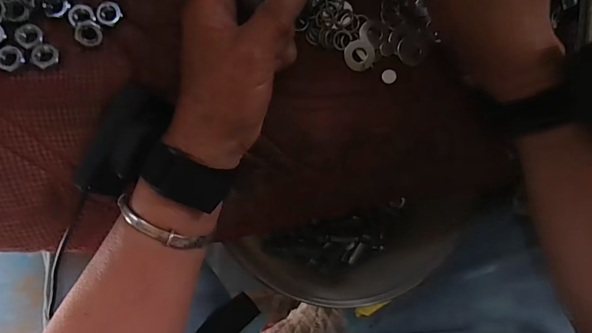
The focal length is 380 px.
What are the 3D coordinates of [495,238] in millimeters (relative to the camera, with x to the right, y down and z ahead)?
(186, 67, 363)

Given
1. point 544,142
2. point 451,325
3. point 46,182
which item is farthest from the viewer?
point 451,325

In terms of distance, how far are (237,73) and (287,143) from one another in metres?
0.082

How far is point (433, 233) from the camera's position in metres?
0.474

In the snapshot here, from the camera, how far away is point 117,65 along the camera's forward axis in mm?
245

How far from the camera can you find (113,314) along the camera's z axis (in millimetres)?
210

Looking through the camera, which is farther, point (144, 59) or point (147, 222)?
point (144, 59)

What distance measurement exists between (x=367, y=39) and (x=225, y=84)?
120 millimetres

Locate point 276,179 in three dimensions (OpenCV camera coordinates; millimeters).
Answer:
(-15, 9, 291)

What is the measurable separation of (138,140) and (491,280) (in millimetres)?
308

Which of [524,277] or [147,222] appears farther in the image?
[524,277]

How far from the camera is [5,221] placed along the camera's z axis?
25.4cm

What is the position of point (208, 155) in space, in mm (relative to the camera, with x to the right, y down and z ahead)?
(-49, -7, 211)

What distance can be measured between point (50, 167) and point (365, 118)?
0.217 metres

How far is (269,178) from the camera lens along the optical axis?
0.290 meters

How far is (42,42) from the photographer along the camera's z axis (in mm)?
237

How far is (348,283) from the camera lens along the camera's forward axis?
457 mm

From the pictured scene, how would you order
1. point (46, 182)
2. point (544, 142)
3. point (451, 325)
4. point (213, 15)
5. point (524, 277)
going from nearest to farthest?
1. point (213, 15)
2. point (544, 142)
3. point (46, 182)
4. point (524, 277)
5. point (451, 325)

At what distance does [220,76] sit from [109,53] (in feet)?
0.327

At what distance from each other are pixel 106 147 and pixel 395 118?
0.620 feet

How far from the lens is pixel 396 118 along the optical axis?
0.269 m

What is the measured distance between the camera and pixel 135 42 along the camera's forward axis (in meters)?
0.249

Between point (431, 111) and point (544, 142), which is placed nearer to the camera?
point (544, 142)
